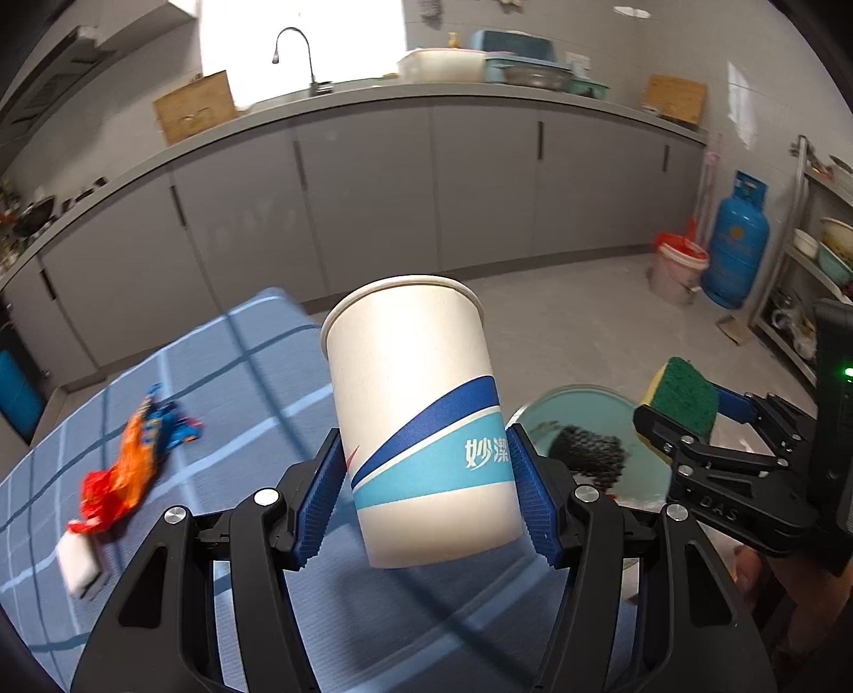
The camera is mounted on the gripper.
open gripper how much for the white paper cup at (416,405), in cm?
Probably around 4.9 centimeters.
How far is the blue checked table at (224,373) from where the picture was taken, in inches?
Somewhere near 11.7 inches.
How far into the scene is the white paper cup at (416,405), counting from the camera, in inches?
The camera is 3.5 inches from the white paper cup at (416,405).
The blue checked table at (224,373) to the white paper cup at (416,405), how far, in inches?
Roughly 11.4 inches.
